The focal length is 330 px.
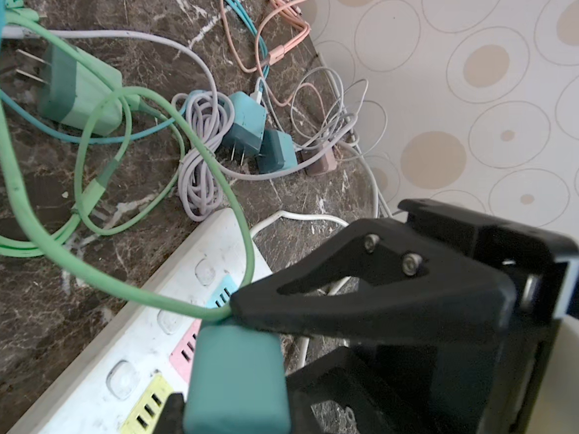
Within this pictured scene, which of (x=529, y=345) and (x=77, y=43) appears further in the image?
(x=77, y=43)

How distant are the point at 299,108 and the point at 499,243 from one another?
385 millimetres

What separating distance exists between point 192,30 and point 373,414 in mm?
337

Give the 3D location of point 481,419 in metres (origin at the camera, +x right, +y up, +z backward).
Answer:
(0.061, -0.062, -0.119)

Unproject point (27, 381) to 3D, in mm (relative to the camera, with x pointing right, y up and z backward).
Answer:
(-135, -80, -150)

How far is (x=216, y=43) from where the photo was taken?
355 millimetres

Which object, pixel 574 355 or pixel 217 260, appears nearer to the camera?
pixel 574 355

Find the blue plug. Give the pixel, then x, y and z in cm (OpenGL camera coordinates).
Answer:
[235,387], at (-1.4, -3.9, -8.0)

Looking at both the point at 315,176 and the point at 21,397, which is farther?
the point at 315,176

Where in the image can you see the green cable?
(11, 172)

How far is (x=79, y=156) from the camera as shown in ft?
0.626

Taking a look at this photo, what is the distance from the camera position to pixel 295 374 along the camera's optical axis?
0.152 metres

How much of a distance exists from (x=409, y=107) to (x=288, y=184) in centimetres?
34.8

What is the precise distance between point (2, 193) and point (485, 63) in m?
0.653

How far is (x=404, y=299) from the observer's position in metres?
0.105

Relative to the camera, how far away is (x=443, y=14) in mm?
568

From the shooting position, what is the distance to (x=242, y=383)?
0.082 metres

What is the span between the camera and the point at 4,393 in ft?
0.463

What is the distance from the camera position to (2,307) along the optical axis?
0.485ft
